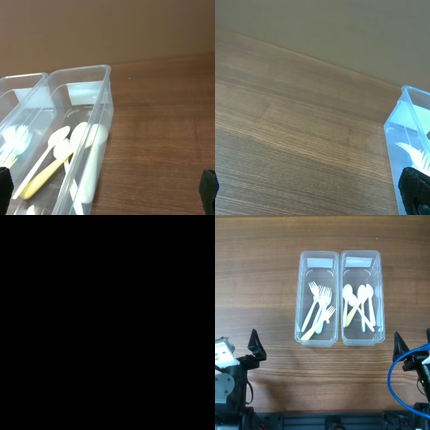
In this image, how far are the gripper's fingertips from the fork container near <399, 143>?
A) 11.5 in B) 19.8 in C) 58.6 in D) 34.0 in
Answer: A
